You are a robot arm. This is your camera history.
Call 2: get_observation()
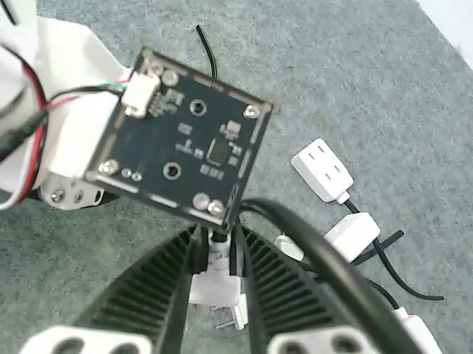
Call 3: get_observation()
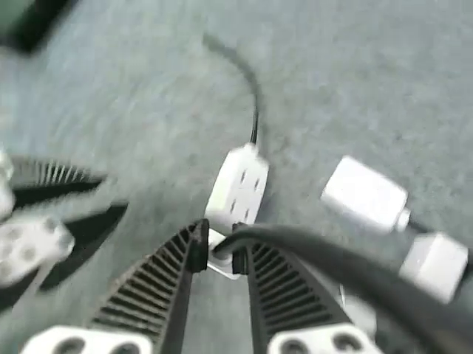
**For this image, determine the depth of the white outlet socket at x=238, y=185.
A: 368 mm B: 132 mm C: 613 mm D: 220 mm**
D

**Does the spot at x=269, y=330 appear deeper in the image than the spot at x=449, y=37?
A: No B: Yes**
A

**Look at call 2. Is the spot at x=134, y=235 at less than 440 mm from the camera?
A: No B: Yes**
B

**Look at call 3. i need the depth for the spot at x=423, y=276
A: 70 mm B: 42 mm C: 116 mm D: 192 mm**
D

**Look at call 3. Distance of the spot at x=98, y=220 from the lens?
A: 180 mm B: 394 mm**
A

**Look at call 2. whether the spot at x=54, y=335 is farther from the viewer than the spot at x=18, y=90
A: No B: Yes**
A

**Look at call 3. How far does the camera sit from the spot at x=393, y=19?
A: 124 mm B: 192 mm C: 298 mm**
C

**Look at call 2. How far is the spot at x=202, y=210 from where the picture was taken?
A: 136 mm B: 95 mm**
B

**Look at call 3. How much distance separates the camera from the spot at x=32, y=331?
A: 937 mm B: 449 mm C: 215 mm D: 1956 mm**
C

